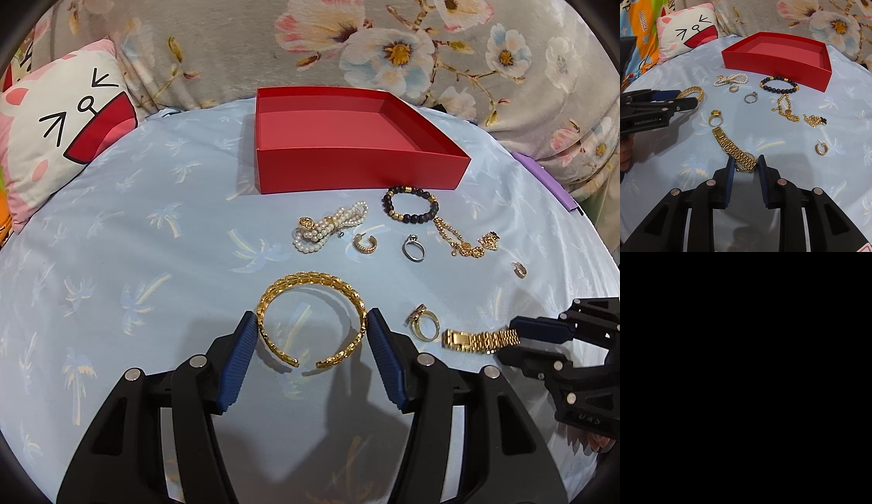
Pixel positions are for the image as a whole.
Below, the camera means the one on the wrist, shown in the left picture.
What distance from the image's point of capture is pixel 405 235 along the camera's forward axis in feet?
0.632

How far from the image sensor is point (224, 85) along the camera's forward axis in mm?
409

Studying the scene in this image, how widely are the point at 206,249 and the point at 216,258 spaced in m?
0.013

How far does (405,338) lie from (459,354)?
0.073m

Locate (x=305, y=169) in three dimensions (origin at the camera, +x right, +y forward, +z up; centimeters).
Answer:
(-0.4, 20.6, 7.4)

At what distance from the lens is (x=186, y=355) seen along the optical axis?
113 millimetres

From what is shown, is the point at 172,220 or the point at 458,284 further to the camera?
the point at 172,220

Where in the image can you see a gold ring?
[425, 324]

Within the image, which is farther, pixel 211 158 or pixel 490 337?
pixel 211 158

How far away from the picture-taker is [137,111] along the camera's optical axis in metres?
0.351

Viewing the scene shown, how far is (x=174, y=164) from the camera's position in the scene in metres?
0.260

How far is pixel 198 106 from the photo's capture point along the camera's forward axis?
1.437ft

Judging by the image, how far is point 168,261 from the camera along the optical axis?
0.516 feet

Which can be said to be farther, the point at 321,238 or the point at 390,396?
the point at 321,238

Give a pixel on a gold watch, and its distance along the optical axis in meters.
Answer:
(481, 340), 0.125 meters

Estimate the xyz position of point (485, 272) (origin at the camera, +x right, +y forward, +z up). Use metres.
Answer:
(0.155, 0.169, -0.018)

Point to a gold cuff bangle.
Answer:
[310,287]

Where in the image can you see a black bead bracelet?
[411,204]

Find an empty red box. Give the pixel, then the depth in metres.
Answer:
(349, 170), 0.215 metres

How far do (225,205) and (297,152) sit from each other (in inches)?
3.13

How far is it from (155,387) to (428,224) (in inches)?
9.23

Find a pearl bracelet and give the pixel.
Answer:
(330, 229)

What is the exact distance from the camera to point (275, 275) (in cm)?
15.8
